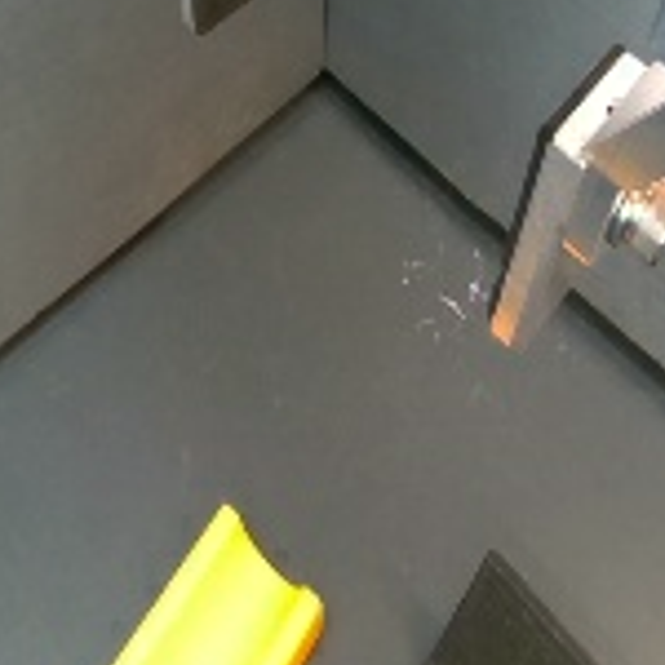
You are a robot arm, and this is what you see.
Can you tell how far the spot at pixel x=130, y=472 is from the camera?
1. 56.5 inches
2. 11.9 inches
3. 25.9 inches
2. 11.9 inches
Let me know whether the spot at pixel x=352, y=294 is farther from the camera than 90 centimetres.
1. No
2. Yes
1. No
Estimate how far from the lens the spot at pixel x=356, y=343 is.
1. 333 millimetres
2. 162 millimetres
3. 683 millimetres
1. 333 millimetres
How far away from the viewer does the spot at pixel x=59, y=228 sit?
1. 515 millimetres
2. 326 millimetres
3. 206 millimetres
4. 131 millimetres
2. 326 millimetres
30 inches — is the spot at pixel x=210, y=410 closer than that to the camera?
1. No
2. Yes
2. Yes
